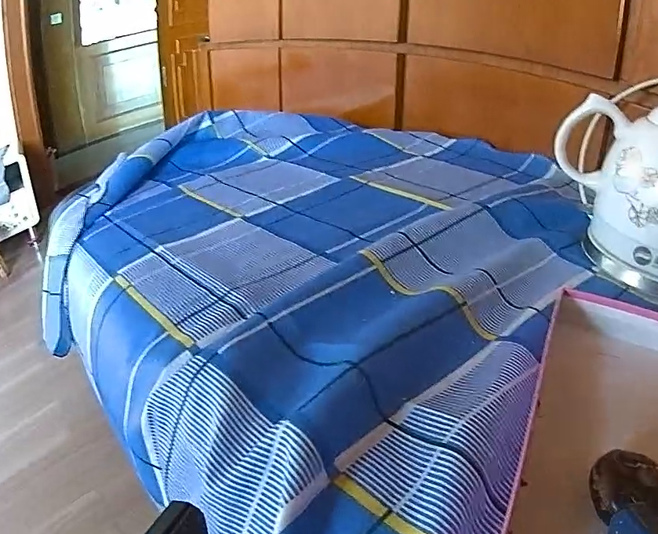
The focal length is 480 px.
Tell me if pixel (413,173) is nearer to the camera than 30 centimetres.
no

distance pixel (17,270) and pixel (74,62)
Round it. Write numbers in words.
two hundred fifty-seven centimetres

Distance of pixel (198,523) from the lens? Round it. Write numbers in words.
nine centimetres

